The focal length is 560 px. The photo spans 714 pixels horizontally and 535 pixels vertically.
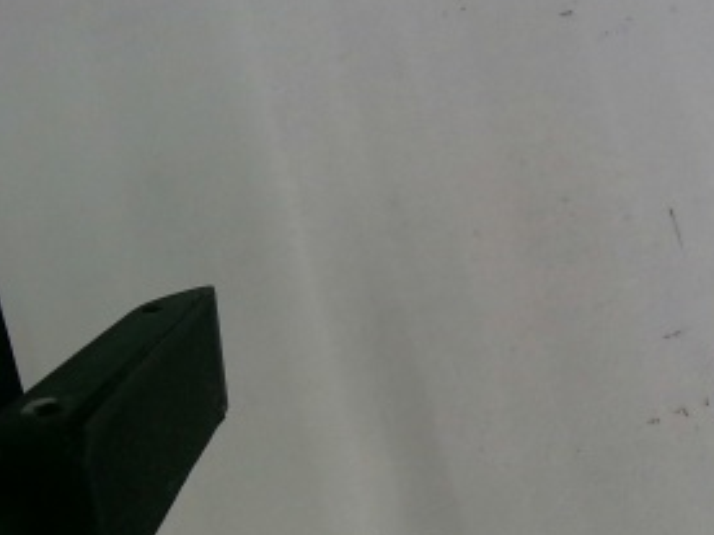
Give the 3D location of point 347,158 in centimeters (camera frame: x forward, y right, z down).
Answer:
(20.6, -0.3, -3.9)

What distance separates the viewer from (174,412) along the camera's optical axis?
82mm

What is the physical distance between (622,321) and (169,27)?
197 millimetres

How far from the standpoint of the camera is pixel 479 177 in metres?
0.20

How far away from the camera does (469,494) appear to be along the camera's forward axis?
192 mm

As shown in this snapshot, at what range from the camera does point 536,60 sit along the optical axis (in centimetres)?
20.5

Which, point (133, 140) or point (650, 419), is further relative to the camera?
point (133, 140)

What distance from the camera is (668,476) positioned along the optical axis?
18.7 cm

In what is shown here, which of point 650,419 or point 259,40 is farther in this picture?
point 259,40

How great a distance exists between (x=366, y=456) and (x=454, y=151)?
0.372ft

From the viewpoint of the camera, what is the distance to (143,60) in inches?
8.42

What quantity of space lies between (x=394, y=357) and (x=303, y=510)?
2.40 inches

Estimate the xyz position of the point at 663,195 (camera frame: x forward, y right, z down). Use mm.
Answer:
(197, 114, -27)

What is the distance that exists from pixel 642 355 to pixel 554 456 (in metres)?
0.05

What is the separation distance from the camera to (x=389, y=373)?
19.7 cm

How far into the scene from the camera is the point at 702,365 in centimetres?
19.0

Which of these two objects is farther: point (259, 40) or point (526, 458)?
point (259, 40)

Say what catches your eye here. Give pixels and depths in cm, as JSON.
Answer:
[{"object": "bare sheet", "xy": [495, 164], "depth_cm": 20.2}]
